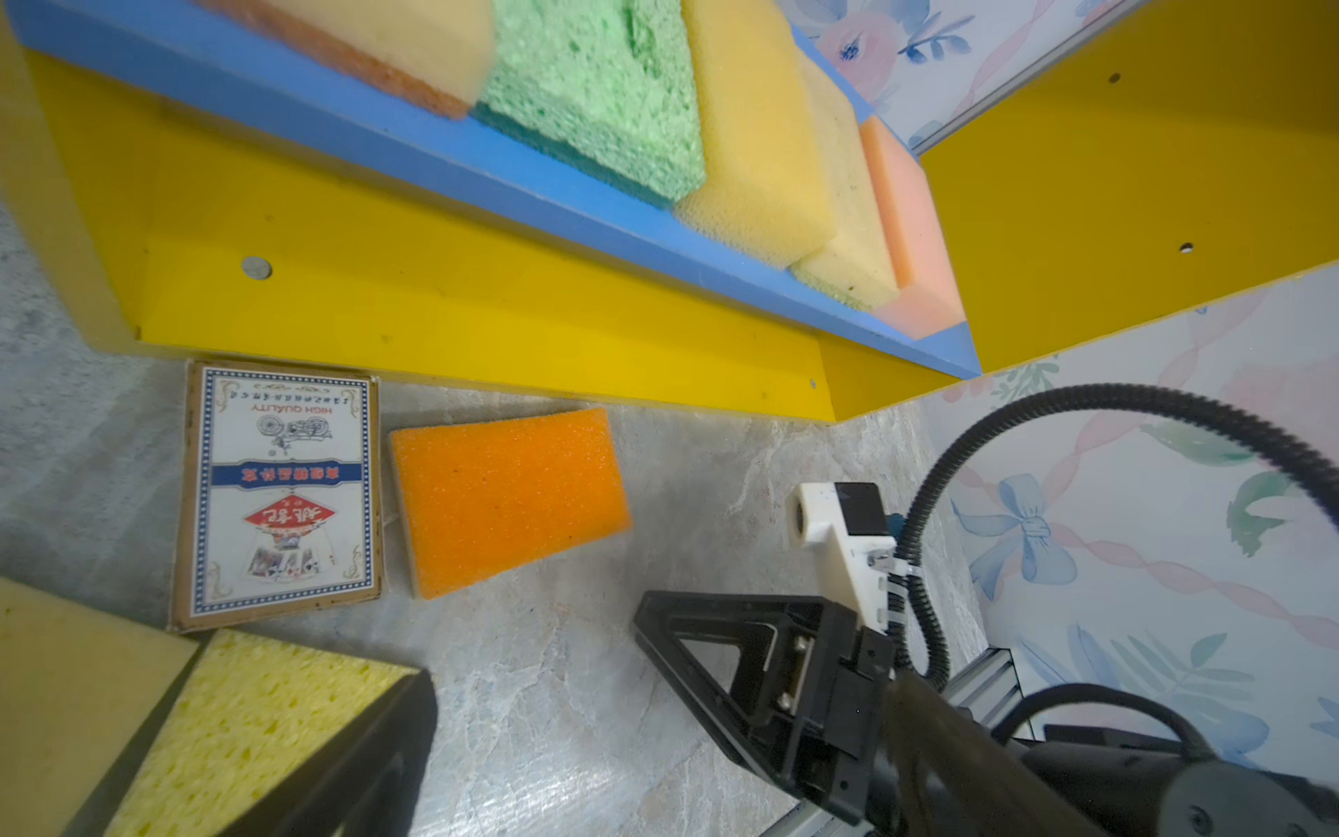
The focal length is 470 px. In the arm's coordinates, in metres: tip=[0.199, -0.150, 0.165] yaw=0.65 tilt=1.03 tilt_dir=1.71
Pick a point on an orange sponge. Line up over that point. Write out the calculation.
Orange sponge: at (509, 489)
Going straight down, the gripper lands at: (426, 663)
Gap right in the image ~ 0.021 m
Gap up in the image ~ 0.072 m
Image right, in the arm's axes = (cos(yaw), sin(yaw)) = (cos(0.65), sin(0.65)) = (0.796, 0.605)
Image up, in the arm's axes = (-sin(yaw), cos(yaw)) = (-0.605, 0.796)
Move = gap right * image right + gap up * image up = 0.021 * (0.796, 0.605) + 0.072 * (-0.605, 0.796) = (-0.027, 0.070) m
Target = tip + move = (0.199, -0.150) + (-0.027, 0.070) = (0.172, -0.080) m
Length of the move = sqrt((-0.027)**2 + 0.070**2) = 0.075 m
Already lined up (within 0.02 m)? 0.075 >= 0.02, so no
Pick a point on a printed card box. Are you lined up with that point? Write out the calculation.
Printed card box: at (281, 510)
Going straight down, the gripper lands at: (426, 663)
Gap right in the image ~ -0.064 m
Gap up in the image ~ 0.051 m
Image right, in the arm's axes = (cos(yaw), sin(yaw)) = (cos(0.65), sin(0.65)) = (0.796, 0.605)
Image up, in the arm's axes = (-sin(yaw), cos(yaw)) = (-0.605, 0.796)
Move = gap right * image right + gap up * image up = -0.064 * (0.796, 0.605) + 0.051 * (-0.605, 0.796) = (-0.082, 0.002) m
Target = tip + move = (0.199, -0.150) + (-0.082, 0.002) = (0.117, -0.148) m
Length of the move = sqrt((-0.082)**2 + 0.002**2) = 0.082 m
Lined up (within 0.02 m)? 0.082 >= 0.02, so no
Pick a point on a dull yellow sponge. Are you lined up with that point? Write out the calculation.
Dull yellow sponge: at (272, 695)
Going straight down, the gripper lands at: (426, 663)
Gap right in the image ~ -0.053 m
Gap up in the image ~ -0.007 m
Image right, in the arm's axes = (cos(yaw), sin(yaw)) = (cos(0.65), sin(0.65)) = (0.796, 0.605)
Image up, in the arm's axes = (-sin(yaw), cos(yaw)) = (-0.605, 0.796)
Move = gap right * image right + gap up * image up = -0.053 * (0.796, 0.605) + (-0.007) * (-0.605, 0.796) = (-0.038, -0.038) m
Target = tip + move = (0.199, -0.150) + (-0.038, -0.038) = (0.161, -0.188) m
Length of the move = sqrt((-0.038)**2 + (-0.038)**2) = 0.054 m
Lined up (within 0.02 m)? 0.054 >= 0.02, so no
